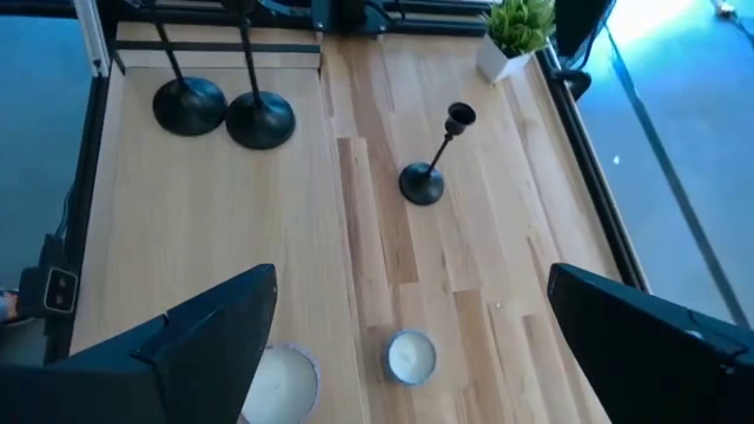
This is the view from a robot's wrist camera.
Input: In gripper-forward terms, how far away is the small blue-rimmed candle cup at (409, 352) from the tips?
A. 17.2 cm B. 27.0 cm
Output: B
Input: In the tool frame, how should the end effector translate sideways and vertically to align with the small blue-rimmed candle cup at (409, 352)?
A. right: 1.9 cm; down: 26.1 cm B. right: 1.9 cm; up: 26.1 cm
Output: A
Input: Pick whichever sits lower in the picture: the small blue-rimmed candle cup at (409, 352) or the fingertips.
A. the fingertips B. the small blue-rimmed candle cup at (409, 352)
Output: B
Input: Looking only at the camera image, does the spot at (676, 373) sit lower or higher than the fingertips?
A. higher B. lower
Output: B
